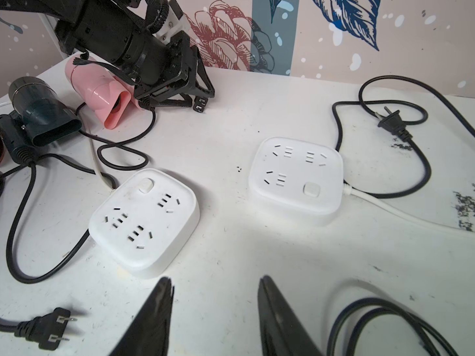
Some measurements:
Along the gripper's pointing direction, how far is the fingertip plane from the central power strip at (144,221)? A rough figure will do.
5 inches along the approach axis.
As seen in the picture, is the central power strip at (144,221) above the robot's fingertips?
Yes.
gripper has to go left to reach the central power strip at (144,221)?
Yes
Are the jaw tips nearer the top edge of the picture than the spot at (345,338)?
Yes.
